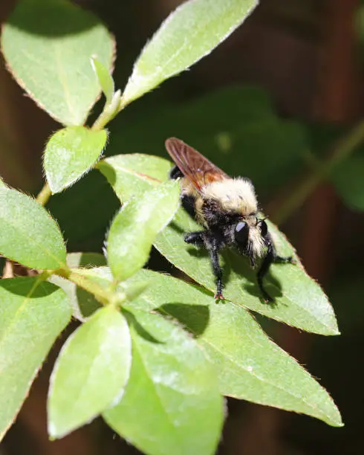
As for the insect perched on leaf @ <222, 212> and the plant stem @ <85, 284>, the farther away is the insect perched on leaf.
